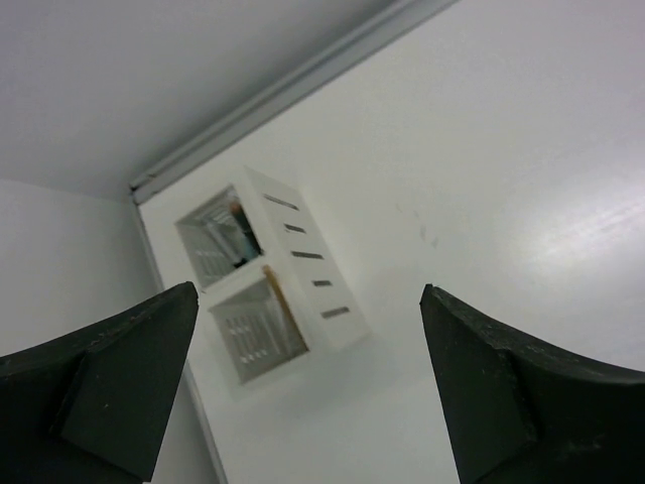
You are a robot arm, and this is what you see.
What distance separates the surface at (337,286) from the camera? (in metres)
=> Roughly 0.420 m.
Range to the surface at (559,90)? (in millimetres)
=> Roughly 388 mm.
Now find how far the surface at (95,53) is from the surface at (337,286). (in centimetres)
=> Roughly 35.0 cm.
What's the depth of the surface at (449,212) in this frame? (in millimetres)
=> Roughly 418 mm.
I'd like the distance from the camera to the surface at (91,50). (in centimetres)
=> Roughly 40.2 cm.
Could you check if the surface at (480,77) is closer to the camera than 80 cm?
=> Yes.
